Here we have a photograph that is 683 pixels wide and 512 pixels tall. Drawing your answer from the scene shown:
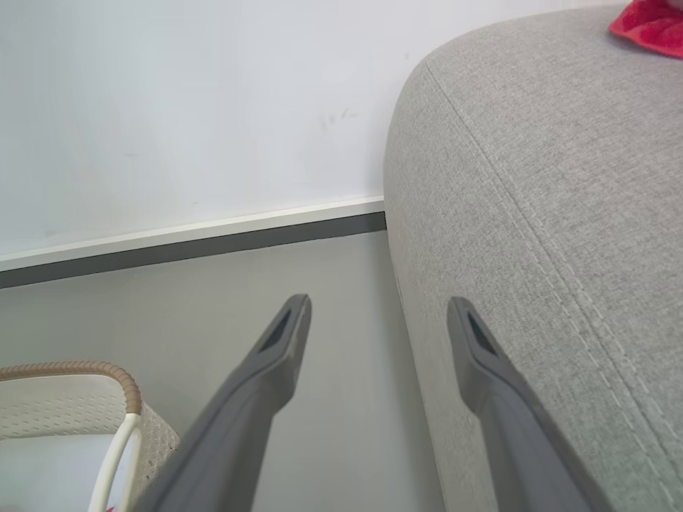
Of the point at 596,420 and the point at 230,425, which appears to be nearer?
the point at 230,425

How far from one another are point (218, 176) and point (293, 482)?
1.417 ft

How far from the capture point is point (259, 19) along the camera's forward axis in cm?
42.1

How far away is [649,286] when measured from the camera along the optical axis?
0.331ft

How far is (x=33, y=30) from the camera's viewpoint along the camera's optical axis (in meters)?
0.418

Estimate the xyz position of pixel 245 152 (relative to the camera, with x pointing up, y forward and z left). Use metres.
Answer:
(0.148, 0.532, 0.136)

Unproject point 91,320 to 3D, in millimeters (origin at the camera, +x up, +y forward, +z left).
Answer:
(-101, 574, 388)

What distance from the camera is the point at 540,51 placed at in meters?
0.216

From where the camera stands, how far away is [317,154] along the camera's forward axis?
53.6cm

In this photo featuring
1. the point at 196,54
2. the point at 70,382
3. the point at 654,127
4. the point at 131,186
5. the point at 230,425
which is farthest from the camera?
the point at 131,186

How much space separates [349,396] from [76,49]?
51.4 cm

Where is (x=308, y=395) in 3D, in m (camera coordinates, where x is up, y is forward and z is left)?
(-0.177, 0.438, 0.042)

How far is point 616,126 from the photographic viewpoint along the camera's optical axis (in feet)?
0.484

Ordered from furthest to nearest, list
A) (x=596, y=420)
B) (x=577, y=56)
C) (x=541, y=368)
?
1. (x=577, y=56)
2. (x=541, y=368)
3. (x=596, y=420)

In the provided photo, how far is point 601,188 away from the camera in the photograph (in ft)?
0.430

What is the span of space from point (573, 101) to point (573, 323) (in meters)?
0.126

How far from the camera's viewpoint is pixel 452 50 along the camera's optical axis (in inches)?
10.97

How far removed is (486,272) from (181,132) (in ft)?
1.583

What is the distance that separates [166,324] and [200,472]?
551mm

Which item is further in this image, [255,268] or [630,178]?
[255,268]

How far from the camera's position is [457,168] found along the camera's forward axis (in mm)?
199

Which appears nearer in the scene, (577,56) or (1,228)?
(577,56)
